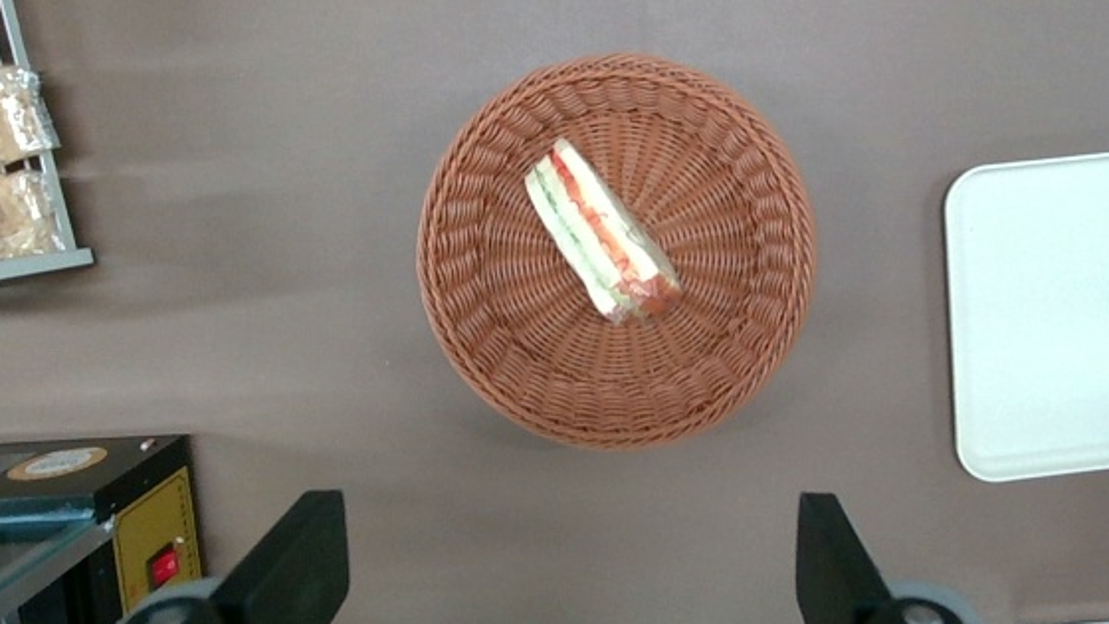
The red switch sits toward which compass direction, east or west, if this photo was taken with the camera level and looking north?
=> west
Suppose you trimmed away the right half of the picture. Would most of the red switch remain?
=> yes
